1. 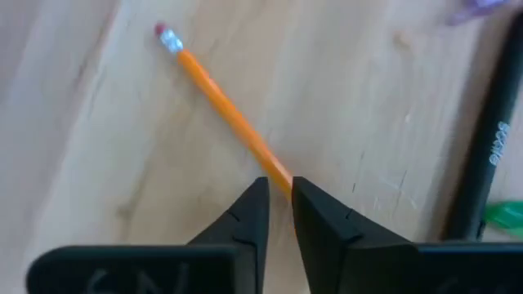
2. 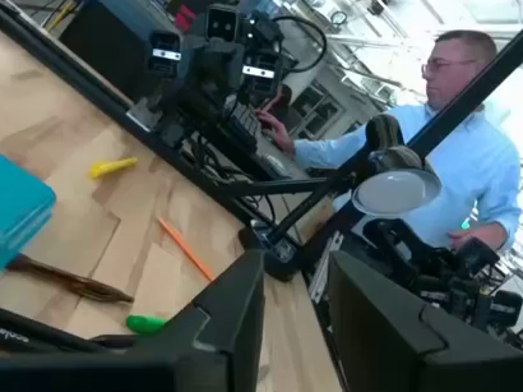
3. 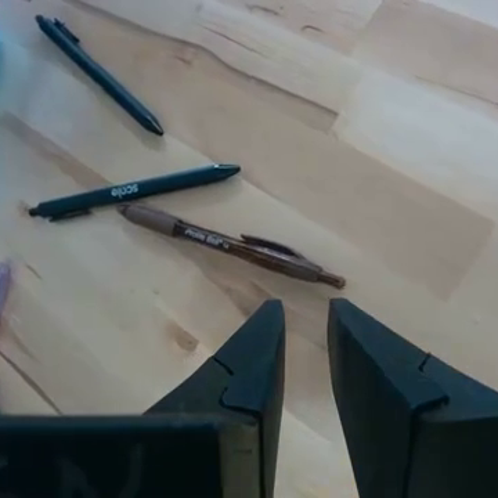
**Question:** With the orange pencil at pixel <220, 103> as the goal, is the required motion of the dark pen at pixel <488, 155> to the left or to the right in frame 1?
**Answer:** left

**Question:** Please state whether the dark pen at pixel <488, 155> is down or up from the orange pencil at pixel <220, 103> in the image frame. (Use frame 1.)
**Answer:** down

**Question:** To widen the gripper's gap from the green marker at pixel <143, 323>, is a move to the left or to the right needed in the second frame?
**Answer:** right

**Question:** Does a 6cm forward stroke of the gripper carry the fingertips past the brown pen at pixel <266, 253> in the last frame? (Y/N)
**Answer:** N.

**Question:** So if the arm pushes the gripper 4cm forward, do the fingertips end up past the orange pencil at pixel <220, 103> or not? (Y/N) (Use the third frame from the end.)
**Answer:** Y.

